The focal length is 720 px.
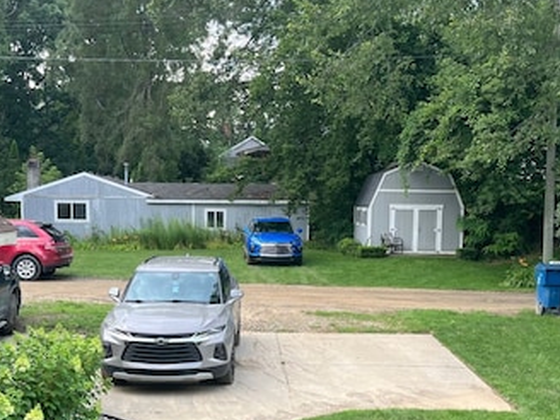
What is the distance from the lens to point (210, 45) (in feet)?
114

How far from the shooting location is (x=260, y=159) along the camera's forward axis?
32511 millimetres

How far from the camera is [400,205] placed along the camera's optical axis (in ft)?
92.8

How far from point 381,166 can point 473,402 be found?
2250cm

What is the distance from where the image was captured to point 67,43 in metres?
43.1

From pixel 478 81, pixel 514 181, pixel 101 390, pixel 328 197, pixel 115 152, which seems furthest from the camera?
pixel 115 152

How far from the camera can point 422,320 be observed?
46.2 ft

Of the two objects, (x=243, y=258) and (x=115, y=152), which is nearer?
(x=243, y=258)

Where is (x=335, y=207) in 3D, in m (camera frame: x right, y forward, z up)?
(2.36, 31.18, 0.07)

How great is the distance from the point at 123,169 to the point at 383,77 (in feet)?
74.5

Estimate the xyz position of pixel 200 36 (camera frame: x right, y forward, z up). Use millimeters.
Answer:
(-3703, 34511, 7977)

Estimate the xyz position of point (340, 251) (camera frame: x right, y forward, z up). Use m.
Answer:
(2.41, 28.92, -1.69)

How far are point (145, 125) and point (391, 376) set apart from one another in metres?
33.3

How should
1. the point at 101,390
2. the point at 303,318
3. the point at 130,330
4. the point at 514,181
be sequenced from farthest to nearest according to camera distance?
the point at 514,181, the point at 303,318, the point at 130,330, the point at 101,390

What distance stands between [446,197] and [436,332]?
16.4 m

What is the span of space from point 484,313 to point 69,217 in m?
21.5

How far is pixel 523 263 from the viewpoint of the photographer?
76.6ft

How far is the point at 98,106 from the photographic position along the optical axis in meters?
42.7

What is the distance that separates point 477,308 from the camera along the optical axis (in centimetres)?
1634

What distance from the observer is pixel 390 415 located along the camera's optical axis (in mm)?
7824

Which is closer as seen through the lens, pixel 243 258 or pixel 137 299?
pixel 137 299

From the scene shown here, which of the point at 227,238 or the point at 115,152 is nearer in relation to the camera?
the point at 227,238

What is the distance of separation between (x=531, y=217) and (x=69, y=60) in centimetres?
2916
